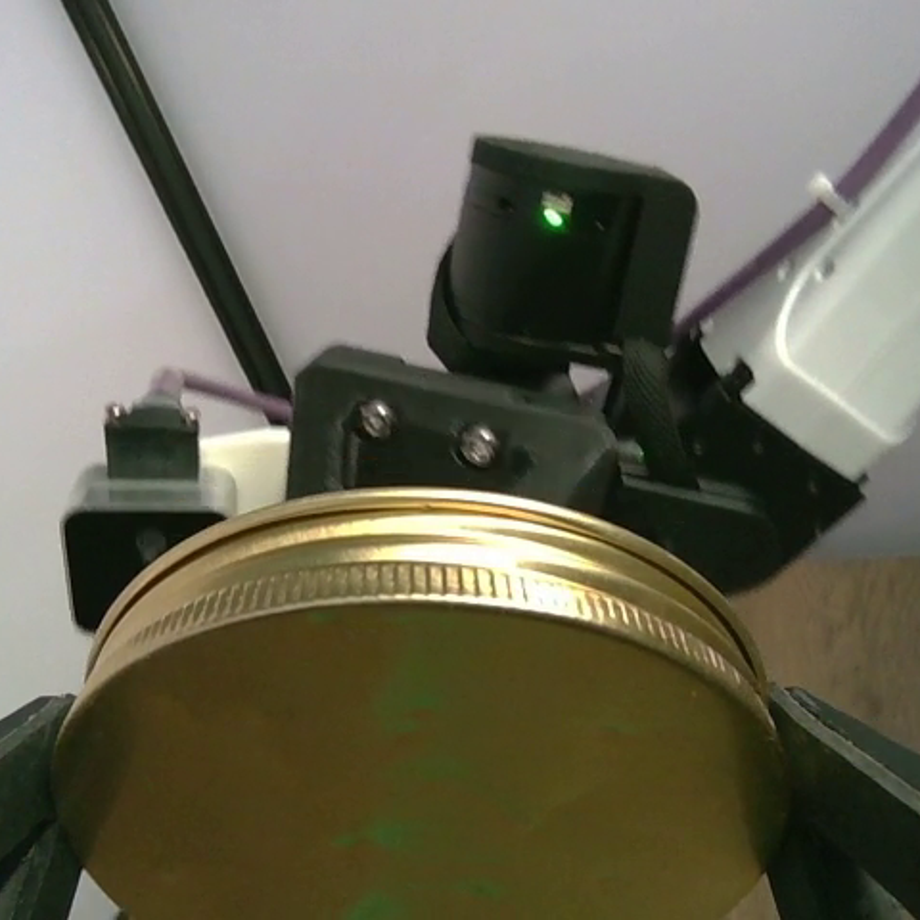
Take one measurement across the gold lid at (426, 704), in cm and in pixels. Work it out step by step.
Physical span ≈ 6.8 cm
Opposite edges: (75, 704), (763, 704)
Span in pixels = 763 − 75 = 688 px
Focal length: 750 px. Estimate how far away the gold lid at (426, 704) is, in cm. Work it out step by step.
Depth = focal length × physical span / span in pixels = 750 × 6.8 / 688 = 7.4 cm
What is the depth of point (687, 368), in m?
0.256
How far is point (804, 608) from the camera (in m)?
0.588
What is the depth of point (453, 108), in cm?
61.5
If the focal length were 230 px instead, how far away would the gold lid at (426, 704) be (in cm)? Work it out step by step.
Depth = focal length × physical span / span in pixels = 230 × 6.8 / 688 = 2.3 cm
